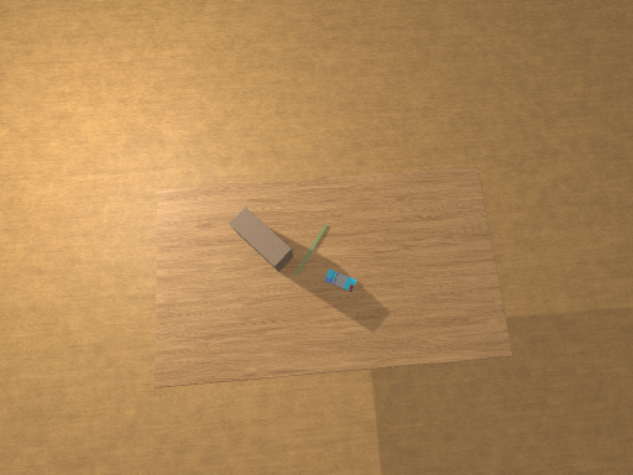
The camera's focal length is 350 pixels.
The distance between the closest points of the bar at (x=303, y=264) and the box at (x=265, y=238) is 1.0 inches.
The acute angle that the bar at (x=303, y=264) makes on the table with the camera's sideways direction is 60 deg.
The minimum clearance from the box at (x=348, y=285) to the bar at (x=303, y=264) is 2.3 inches.
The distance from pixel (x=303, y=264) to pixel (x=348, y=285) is 4.9 inches.
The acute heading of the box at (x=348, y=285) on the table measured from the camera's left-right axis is 22 deg.
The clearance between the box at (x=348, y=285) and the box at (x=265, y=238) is 3.7 inches.
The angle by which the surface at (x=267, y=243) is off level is 0 deg.
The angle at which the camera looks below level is 78 deg.
